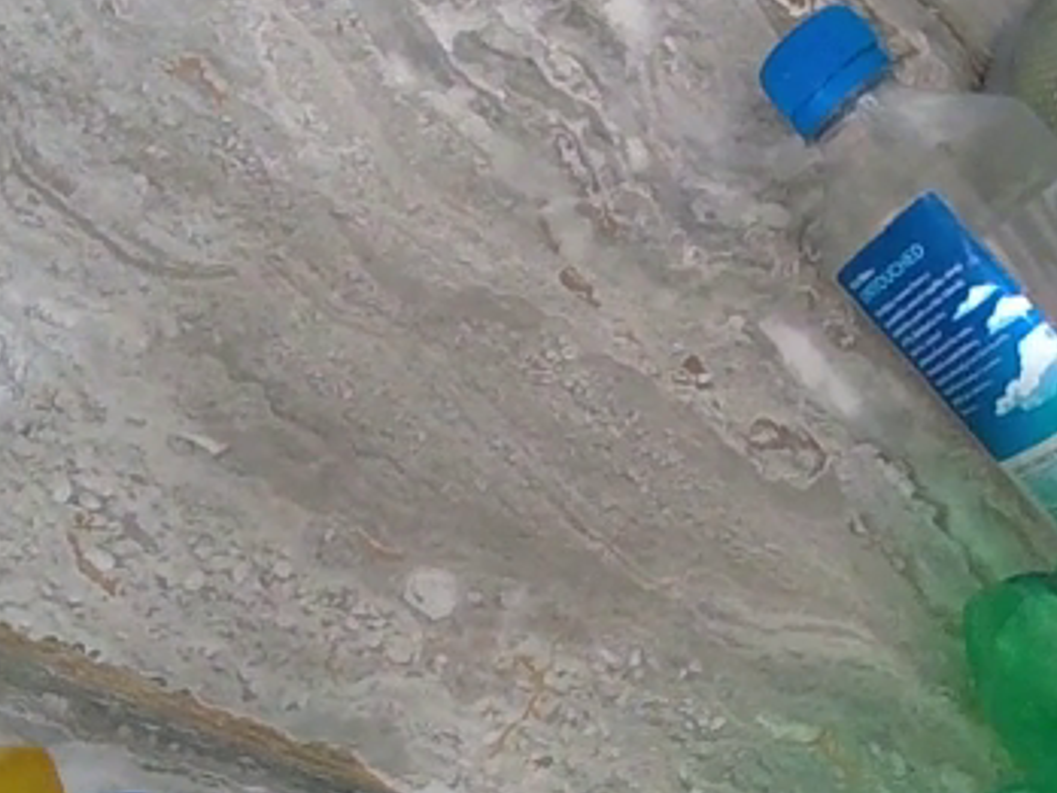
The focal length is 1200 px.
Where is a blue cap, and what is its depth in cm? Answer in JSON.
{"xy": [830, 56], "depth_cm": 29.2}
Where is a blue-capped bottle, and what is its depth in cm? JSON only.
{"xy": [967, 235], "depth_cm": 26.9}
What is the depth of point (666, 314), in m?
0.29
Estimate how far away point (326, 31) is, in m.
0.28
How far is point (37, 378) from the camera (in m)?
0.22
